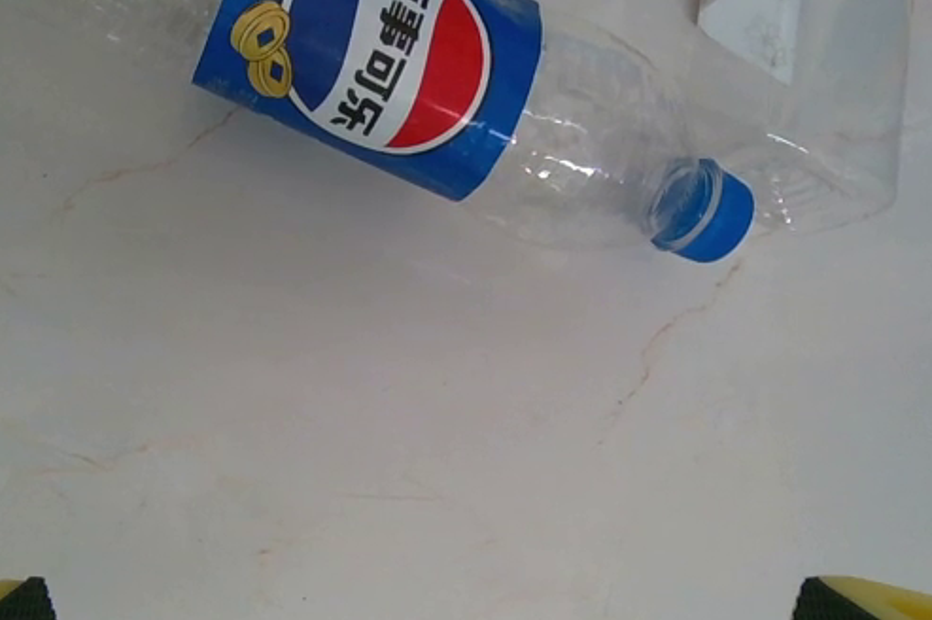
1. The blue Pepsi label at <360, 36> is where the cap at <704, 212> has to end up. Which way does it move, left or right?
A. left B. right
A.
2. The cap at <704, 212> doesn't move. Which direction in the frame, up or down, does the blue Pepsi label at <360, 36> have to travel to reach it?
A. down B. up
A.
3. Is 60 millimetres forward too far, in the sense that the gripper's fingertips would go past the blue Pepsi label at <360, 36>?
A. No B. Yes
A.
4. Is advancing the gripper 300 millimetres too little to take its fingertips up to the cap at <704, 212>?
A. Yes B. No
B.
